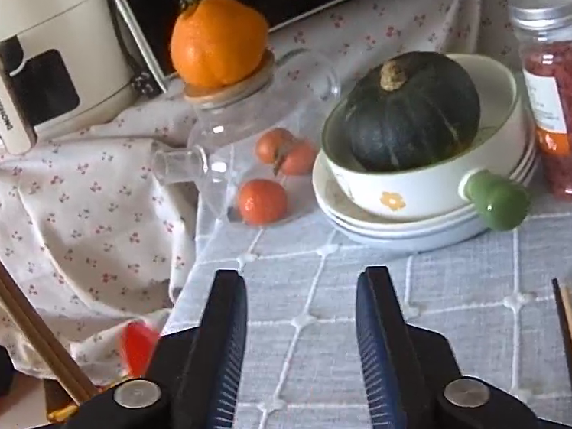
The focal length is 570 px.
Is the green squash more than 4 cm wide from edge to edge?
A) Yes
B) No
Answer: A
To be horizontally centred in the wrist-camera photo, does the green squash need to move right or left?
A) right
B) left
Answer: B
